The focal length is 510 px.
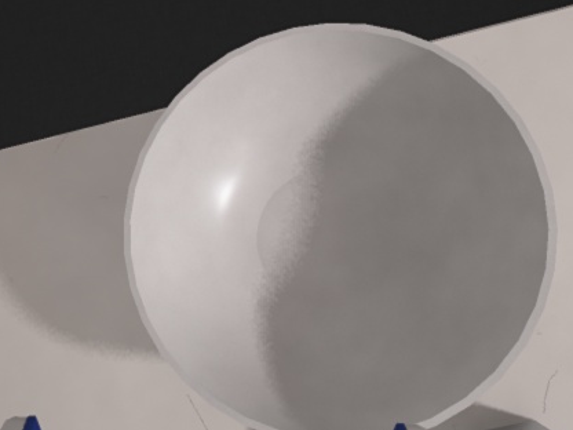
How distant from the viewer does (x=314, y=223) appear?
0.849 feet

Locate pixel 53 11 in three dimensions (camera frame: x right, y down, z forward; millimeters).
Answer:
(-579, -504, 1235)

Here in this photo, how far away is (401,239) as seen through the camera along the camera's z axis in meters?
0.254

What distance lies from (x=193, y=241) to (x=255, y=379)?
0.231 feet

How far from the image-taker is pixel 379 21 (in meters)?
1.151

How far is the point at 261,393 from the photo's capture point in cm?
21.5

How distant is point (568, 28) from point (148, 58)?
107.1 cm

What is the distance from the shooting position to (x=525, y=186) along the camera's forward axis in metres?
0.209

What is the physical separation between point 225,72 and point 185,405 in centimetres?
16.4

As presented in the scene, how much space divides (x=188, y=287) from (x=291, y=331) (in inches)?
2.13

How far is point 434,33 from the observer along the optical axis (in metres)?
1.136

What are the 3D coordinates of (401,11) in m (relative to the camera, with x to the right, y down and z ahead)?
(0.244, -0.438, 1.150)

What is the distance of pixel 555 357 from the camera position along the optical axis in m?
0.244

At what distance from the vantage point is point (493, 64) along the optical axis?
266 mm
